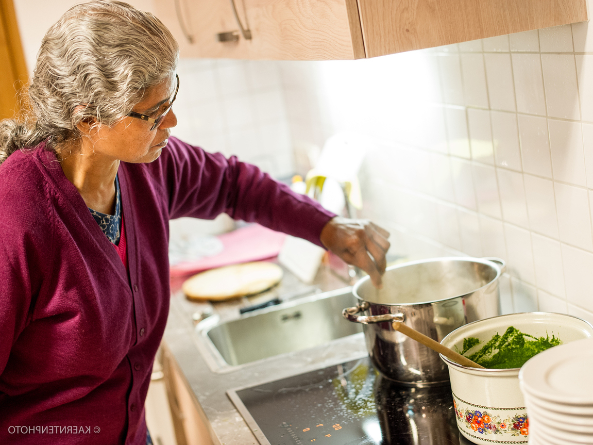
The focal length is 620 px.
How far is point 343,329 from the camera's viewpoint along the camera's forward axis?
1.74 meters

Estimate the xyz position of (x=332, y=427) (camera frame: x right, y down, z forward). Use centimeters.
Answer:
(6, 36, 107)

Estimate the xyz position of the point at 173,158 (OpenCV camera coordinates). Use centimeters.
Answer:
(-26, -14, 130)

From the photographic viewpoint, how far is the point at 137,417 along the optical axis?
3.96ft

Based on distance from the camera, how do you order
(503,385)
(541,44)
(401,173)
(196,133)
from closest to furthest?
(503,385) → (541,44) → (401,173) → (196,133)

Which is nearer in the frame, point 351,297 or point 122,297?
point 122,297

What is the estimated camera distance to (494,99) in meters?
1.13

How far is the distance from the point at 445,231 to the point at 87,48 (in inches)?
35.4

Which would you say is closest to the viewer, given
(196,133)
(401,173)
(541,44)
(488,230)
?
(541,44)

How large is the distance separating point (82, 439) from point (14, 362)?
7.7 inches

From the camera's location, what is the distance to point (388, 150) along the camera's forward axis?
1627mm

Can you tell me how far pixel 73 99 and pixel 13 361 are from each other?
45 centimetres

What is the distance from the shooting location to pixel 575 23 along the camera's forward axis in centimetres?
92

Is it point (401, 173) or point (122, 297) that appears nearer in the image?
point (122, 297)

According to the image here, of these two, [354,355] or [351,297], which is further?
[351,297]

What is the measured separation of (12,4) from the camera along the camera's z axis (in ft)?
7.35

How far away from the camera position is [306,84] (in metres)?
2.18

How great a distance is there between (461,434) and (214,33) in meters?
1.00

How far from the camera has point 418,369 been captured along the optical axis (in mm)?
1111

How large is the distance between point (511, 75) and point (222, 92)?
155 centimetres

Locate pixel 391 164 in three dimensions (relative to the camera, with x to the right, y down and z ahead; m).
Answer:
(0.25, -0.15, 1.63)

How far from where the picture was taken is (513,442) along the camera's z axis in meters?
0.87

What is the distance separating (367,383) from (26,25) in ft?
6.42
